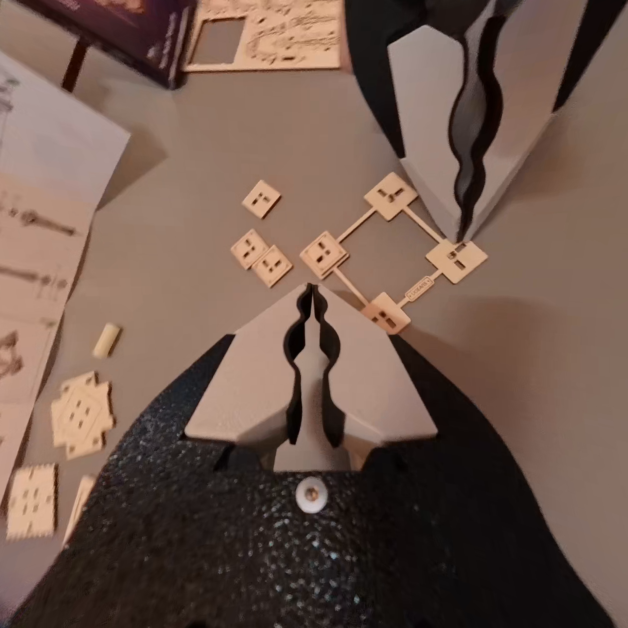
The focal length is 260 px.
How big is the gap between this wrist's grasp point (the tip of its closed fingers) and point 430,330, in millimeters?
77

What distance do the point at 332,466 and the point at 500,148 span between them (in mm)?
188

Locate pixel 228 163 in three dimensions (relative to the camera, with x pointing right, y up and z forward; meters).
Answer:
(-0.070, 0.123, 0.215)

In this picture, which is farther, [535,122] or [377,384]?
[535,122]

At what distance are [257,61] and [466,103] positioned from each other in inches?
6.72

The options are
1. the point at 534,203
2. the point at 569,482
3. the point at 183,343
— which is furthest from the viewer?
the point at 183,343

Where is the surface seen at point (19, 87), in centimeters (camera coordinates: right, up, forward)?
(-18.5, 14.2, 16.6)

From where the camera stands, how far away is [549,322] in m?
0.150

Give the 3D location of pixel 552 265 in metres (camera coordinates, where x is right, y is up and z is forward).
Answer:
(0.139, 0.028, 0.153)

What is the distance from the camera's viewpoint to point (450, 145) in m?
0.119

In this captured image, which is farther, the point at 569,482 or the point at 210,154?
the point at 210,154

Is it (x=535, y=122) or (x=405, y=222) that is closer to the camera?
(x=535, y=122)

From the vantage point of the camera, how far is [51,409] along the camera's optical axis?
0.218 m

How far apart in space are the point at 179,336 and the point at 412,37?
0.693ft

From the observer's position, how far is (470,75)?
0.180 m

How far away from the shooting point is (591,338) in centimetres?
14.4

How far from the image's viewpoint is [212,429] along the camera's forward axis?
0.065m

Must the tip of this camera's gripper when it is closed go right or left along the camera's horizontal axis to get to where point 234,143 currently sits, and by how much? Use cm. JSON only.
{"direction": "left", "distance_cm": 6.6}

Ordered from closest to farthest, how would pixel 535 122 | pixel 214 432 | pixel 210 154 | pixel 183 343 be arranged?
pixel 214 432
pixel 535 122
pixel 183 343
pixel 210 154

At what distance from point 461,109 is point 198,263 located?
216 mm

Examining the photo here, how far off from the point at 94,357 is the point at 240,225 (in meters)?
0.163

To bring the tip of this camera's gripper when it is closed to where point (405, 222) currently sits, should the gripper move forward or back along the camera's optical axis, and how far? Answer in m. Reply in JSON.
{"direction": "forward", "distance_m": 0.024}

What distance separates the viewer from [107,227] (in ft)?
0.768

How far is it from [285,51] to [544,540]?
1.027ft

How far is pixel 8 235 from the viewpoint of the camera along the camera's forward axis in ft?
0.665

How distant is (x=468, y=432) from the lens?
6.5cm

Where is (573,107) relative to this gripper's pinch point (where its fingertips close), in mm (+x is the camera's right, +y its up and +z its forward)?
(160, 113, 10)
